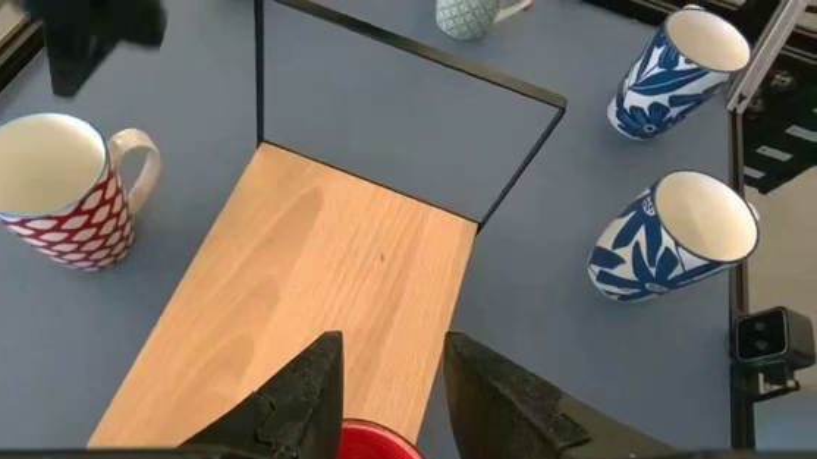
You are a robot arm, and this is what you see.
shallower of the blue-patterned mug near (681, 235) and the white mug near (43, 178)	white mug
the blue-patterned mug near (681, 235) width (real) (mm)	79
